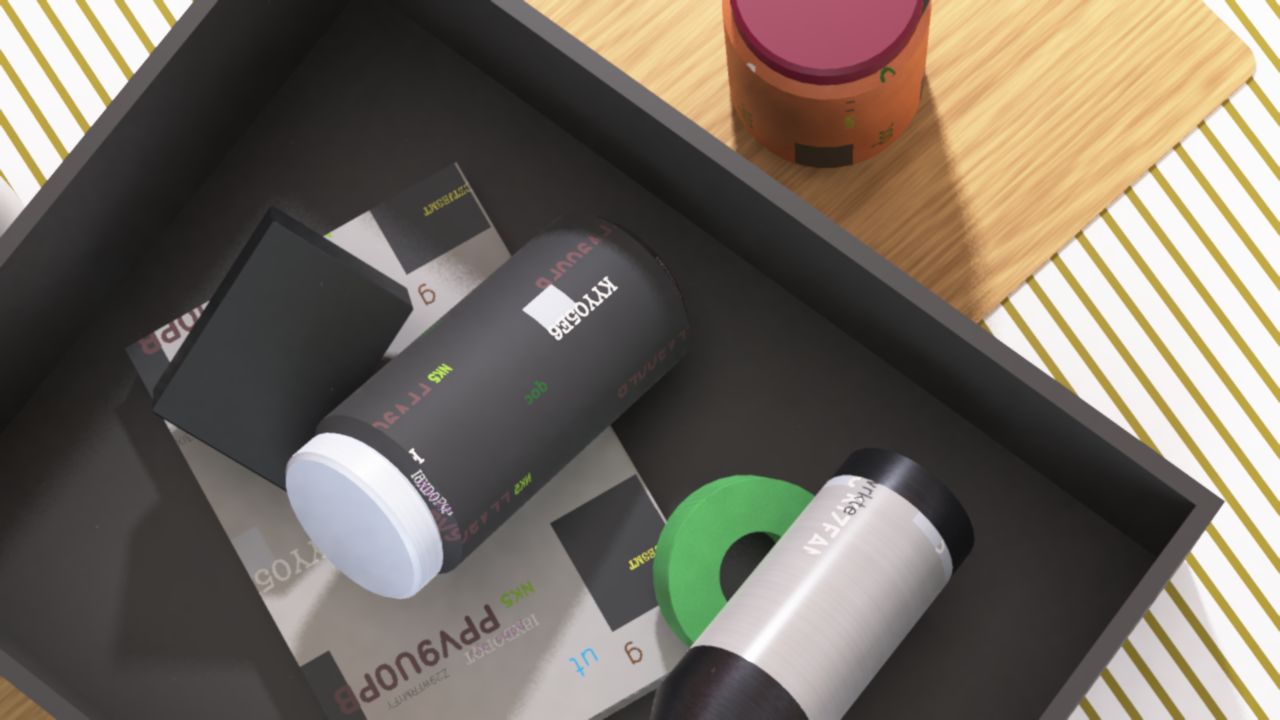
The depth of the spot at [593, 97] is 46.0 inches.
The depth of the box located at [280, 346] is 45.7 inches.
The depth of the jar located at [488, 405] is 44.4 inches.
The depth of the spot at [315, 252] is 45.5 inches.
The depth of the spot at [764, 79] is 45.6 inches.
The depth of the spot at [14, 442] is 48.7 inches.
